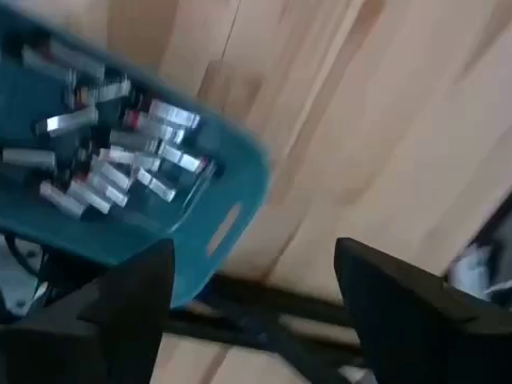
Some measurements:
Were the wrist camera rolled upside down about its lens axis, would the silvery battery at <146, 179> show up to the left or right of the silvery-grey battery at <61, 124>?
left

If the silvery battery at <146, 179> tows the silvery-grey battery at <61, 124> behind it, which way is the pair heading in the image, left or right?
right

